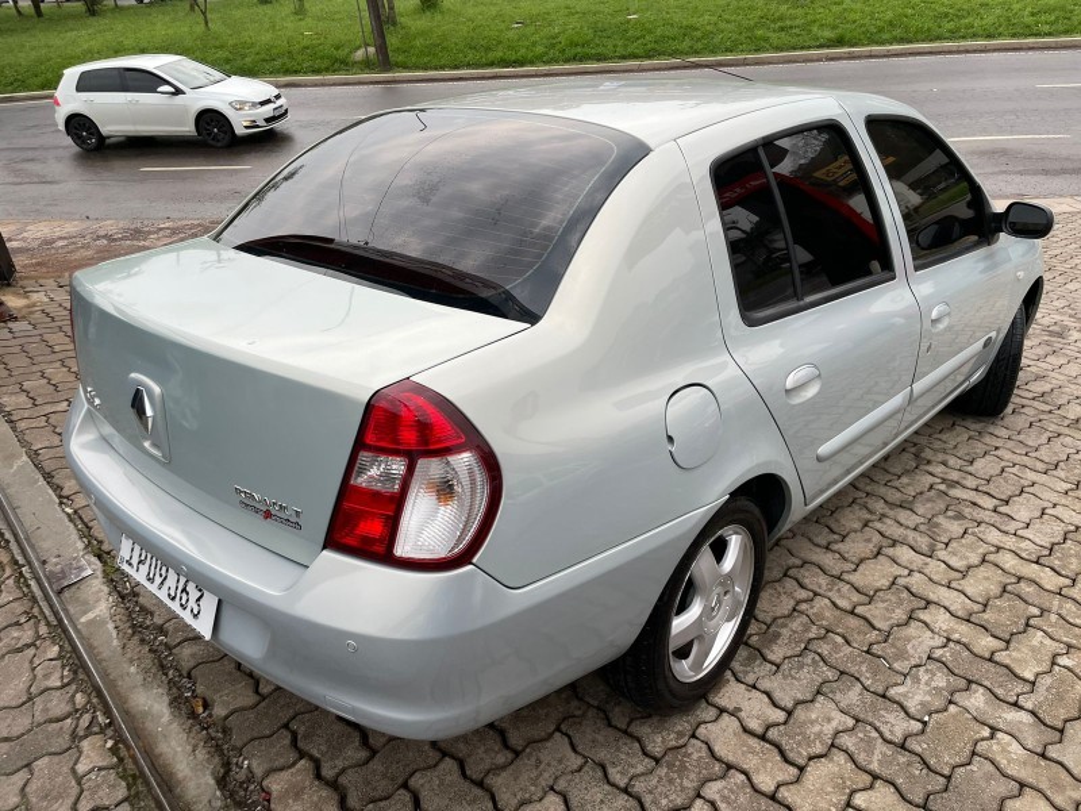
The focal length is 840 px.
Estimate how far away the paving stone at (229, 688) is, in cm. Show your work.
Edge pixels: (201, 664), (225, 718)
Real size ≈ 18.3 cm
Size in the image = sqrt((225 - 201)^2 + (718 - 664)^2) = 59 px
Depth = focal length * real size / size in the image = 840 * 18.3 / 59 = 260.5 cm
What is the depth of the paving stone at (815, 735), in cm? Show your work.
Edge pixels: (783, 754), (836, 705)
Real size ≈ 20.7 cm
Size in the image = sqrt((836 - 783)^2 + (754 - 705)^2) = 72 px
Depth = focal length * real size / size in the image = 840 * 20.7 / 72 = 241.5 cm
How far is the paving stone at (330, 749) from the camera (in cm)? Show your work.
Edge pixels: (306, 713), (352, 767)
Real size ≈ 20.4 cm
Size in the image = sqrt((352 - 306)^2 + (767 - 713)^2) = 71 px
Depth = focal length * real size / size in the image = 840 * 20.4 / 71 = 241.4 cm
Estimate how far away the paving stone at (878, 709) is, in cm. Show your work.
Edge pixels: (829, 682), (912, 735)
Real size ≈ 29.1 cm
Size in the image = sqrt((912 - 829)^2 + (735 - 682)^2) = 98 px
Depth = focal length * real size / size in the image = 840 * 29.1 / 98 = 249.4 cm
